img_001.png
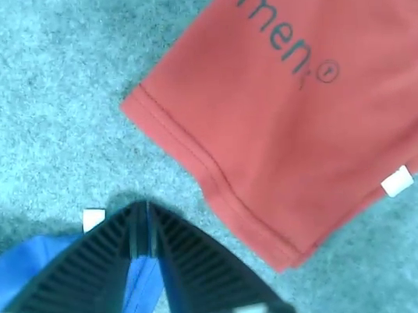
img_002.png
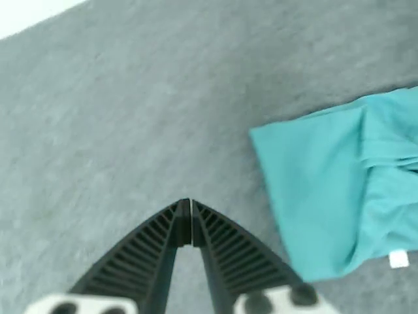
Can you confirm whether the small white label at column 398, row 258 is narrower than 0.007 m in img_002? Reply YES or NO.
NO
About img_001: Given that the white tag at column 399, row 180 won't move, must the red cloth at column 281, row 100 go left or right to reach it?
Right
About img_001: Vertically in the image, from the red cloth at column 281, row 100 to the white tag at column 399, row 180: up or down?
Down
